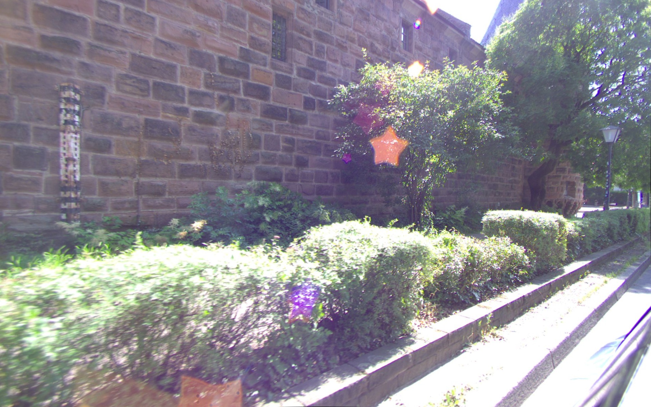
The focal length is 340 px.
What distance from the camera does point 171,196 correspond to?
7.73m

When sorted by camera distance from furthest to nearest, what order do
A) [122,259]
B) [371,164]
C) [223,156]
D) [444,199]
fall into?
[444,199] → [371,164] → [223,156] → [122,259]

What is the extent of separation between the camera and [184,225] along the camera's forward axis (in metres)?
6.93

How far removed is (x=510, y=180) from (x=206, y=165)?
19905 mm

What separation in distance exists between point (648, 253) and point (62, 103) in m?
13.7

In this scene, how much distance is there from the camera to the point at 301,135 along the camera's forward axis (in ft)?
33.3

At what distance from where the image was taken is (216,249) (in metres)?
7.13

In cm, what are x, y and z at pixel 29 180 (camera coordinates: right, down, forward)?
(-522, -32, 602)

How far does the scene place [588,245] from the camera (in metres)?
6.97

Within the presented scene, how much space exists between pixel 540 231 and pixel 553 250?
0.33m

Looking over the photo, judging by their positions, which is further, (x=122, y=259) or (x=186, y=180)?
(x=186, y=180)

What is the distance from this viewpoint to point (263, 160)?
9.28 meters

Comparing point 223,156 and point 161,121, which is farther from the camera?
point 223,156

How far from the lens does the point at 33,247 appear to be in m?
5.96

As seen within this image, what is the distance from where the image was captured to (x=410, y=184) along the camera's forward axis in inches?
442

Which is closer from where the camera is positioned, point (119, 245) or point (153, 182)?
point (119, 245)

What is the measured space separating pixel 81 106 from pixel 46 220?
2.17m

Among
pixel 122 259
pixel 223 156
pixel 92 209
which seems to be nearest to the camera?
pixel 122 259

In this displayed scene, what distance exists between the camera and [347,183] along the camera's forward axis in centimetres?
1155

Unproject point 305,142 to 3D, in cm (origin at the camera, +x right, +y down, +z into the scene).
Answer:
(-48, -167, 1022)

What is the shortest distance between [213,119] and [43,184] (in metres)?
3.60

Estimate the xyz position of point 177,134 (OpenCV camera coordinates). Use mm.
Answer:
(-3275, -1436, 7697)

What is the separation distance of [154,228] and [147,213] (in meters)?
0.36
